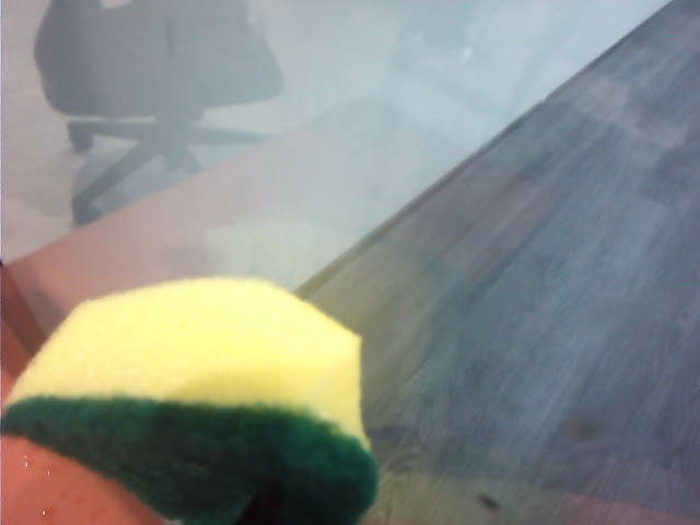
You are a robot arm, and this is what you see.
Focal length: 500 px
pixel [54, 485] camera depth: 29.7 cm
distance from pixel [54, 485] to pixel [65, 476]: 0.7 cm
pixel [73, 503] / pixel [24, 502] distance: 2.8 cm
pixel [73, 503] depth (from camera): 29.2 cm
